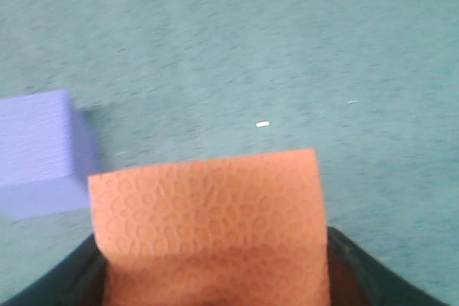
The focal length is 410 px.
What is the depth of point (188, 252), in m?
0.099
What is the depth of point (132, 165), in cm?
29.9
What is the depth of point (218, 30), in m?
0.352
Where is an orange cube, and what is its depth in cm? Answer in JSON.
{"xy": [209, 263], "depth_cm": 9.9}
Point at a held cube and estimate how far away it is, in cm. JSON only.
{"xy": [24, 153], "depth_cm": 24.4}
